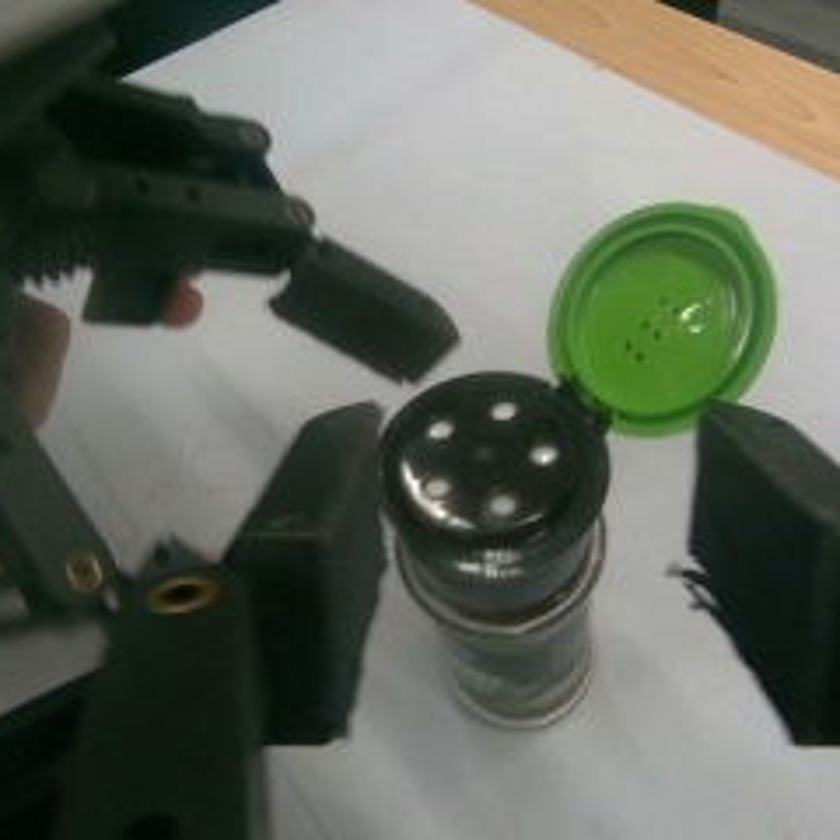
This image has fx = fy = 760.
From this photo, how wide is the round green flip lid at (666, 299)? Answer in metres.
0.039 metres, roughly.
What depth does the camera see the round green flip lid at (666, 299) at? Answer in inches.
About 5.3 inches.
